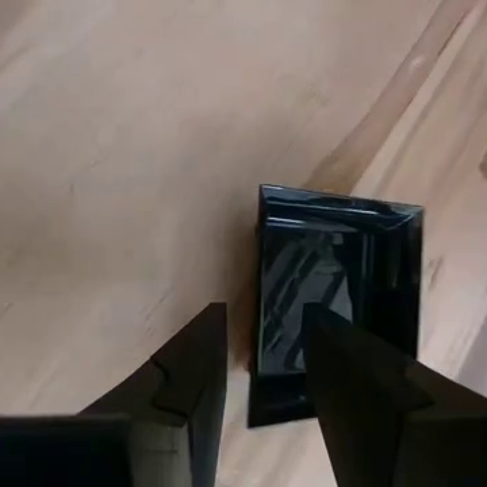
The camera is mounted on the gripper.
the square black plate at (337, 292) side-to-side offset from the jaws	2.4 cm to the right
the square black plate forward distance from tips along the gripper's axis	2.9 cm
